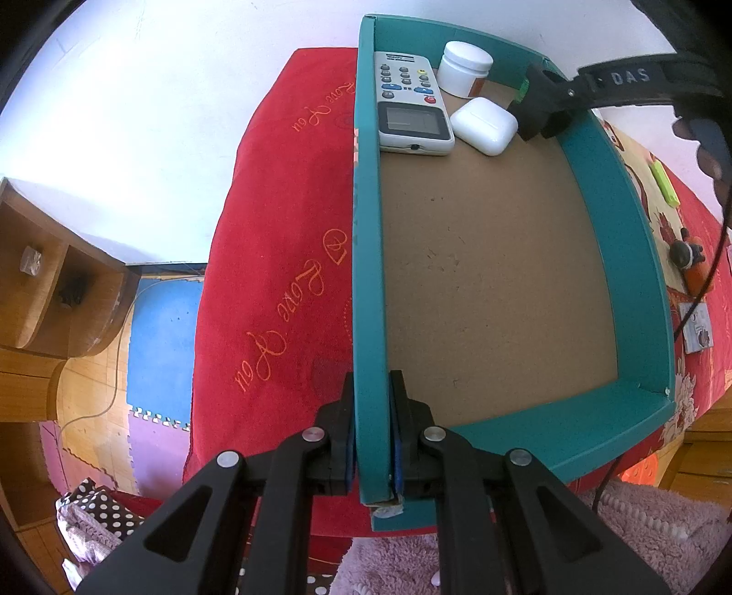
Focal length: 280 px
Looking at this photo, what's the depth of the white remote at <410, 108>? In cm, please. About 15.6 cm.
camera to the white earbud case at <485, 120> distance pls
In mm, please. About 152 mm.
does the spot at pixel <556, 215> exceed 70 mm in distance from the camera Yep.
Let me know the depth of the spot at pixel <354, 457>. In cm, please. About 7.9 cm.
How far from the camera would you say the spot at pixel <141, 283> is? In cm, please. About 90.3 cm.
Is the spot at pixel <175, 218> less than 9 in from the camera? Nope.
